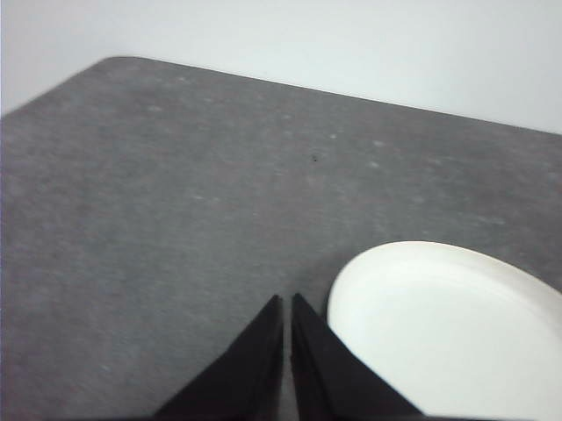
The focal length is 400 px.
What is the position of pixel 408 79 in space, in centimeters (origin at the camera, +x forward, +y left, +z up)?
(70.2, -21.2, 23.1)

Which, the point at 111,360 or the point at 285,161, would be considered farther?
the point at 285,161

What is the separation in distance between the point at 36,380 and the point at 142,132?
0.312 m

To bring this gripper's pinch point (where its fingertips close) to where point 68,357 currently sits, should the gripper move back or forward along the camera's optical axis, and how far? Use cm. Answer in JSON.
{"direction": "forward", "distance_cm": 9.4}

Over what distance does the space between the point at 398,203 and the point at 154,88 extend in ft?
1.264

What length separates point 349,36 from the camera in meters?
0.664

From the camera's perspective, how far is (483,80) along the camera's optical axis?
2.302 ft

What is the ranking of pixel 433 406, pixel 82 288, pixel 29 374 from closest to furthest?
pixel 29 374, pixel 433 406, pixel 82 288

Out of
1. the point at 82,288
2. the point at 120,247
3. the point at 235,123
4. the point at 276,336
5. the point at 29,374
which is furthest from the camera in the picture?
the point at 235,123

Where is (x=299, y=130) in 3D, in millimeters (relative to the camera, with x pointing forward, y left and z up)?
(545, -15, 111)

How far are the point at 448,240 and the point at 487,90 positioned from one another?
0.456 meters

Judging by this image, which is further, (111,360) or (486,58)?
(486,58)

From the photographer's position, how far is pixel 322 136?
0.542m

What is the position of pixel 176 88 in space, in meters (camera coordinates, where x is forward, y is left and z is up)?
(0.594, 0.164, 0.183)

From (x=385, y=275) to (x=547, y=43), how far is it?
61.0 centimetres

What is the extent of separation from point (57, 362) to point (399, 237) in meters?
0.282

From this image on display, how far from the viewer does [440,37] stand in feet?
2.177

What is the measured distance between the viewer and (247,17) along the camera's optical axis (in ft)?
2.131

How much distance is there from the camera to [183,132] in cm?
47.5

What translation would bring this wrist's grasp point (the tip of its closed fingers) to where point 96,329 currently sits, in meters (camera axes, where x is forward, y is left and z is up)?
(0.112, 0.113, -0.040)

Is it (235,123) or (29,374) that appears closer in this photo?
(29,374)

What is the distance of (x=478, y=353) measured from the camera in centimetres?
26.9

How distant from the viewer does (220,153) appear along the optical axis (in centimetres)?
44.8

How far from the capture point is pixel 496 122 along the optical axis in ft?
2.433

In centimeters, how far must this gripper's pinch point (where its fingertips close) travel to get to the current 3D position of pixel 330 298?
13.6

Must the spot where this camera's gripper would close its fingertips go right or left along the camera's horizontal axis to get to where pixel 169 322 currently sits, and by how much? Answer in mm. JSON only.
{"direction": "left", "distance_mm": 74}

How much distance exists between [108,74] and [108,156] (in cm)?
25.9
